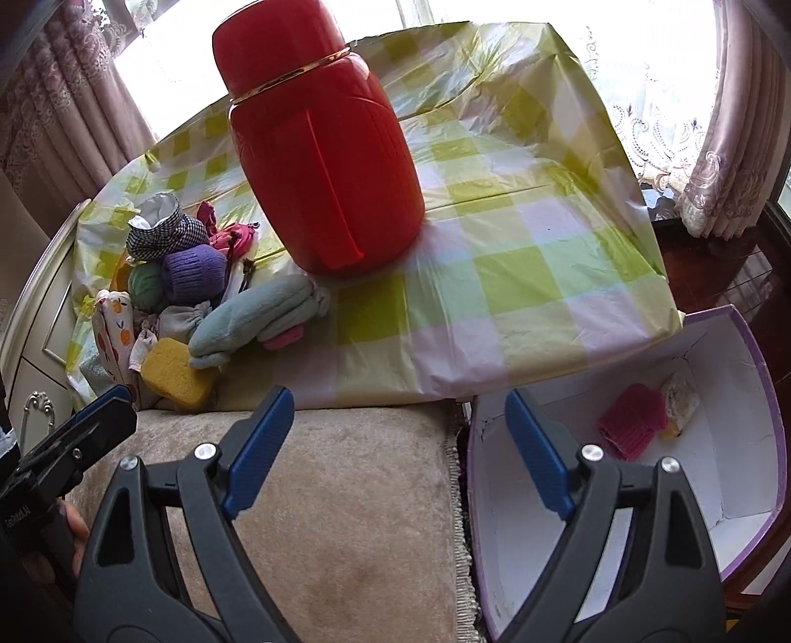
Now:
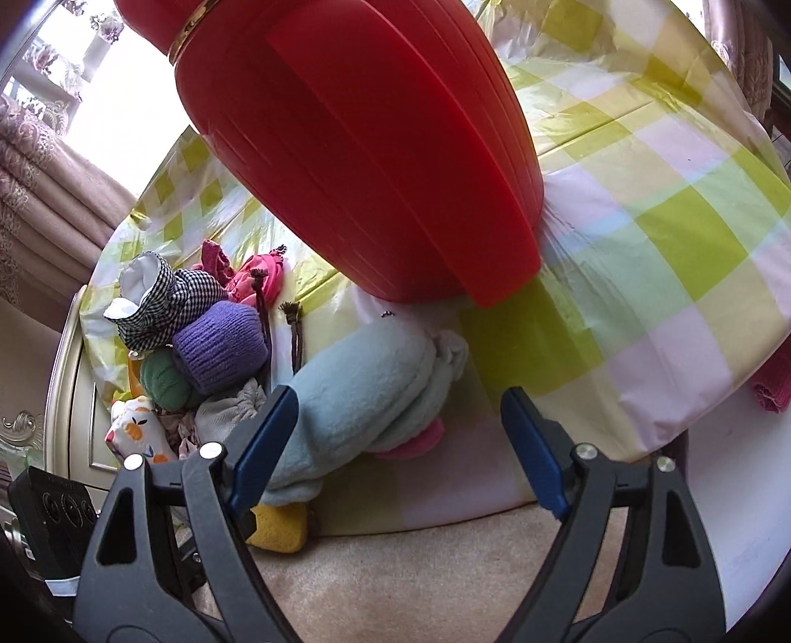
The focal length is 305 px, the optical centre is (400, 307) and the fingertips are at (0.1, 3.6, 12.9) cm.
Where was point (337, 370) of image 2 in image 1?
[256, 289]
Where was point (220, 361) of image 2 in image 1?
[193, 280]
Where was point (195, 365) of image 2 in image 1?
[176, 276]
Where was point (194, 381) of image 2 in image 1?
[168, 289]
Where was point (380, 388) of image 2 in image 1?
[275, 295]
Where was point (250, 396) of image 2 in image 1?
[203, 309]
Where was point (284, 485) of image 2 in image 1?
[206, 353]
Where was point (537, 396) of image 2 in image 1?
[364, 340]
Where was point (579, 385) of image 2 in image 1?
[391, 340]
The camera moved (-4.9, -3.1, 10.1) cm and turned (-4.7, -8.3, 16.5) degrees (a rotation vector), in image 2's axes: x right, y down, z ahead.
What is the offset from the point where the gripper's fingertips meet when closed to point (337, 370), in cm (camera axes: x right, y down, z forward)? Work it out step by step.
Same point in image 1: (256, 289)
Lens distortion: small
With the camera's turn undone = (256, 289) rotated by (4.7, 8.3, -16.5) degrees = (303, 299)
Shift in y = 299 - 370 = -71 px
Pixels from centre = 299 - 307 = -8 px
Depth = (focal length * move down - pixels from centre * move ahead) / shift = (305 * (-3.1) - (-8) * 10.1) / (-71) = (-945.5 - (-80.8)) / (-71) = -864.7 / (-71) = 12.2 cm
Right of the camera = (x - centre x) * depth / focal length = (337 - 400) * 12.2 / 305 = -2.5 cm
Down from the camera = (y - centre y) * depth / focal length = (370 - 307) * 12.2 / 305 = 2.5 cm
From the fingertips = (right, down, depth) - fingertips = (-2.5, 2.5, 12.2) - (0.1, 3.6, 12.9) = (-2.6, -1.1, -0.7) cm
Would closing now pinch that exact spot? maybe
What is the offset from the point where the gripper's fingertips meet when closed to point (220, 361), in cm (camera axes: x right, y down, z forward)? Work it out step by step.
Same point in image 1: (193, 280)
Lens distortion: noticeable, but triangulation still works here
With the camera's turn undone = (193, 280) rotated by (4.7, 8.3, -16.5) degrees = (249, 308)
Shift in y = 308 - 361 = -53 px
Pixels from centre = 308 - 307 = 1 px
Depth = (focal length * move down - pixels from centre * move ahead) / shift = (305 * (-3.1) - 1 * 10.1) / (-53) = (-945.5 - 10.1) / (-53) = -955.6 / (-53) = 18.0 cm
Right of the camera ≈ -12.3 cm
Down from the camera ≈ 3.7 cm
From the fingertips = (right, down, depth) - fingertips = (-12.3, 3.7, 18.0) - (0.1, 3.6, 12.9) = (-12.4, 0.1, 5.1) cm
Would closing now pinch that exact spot? no
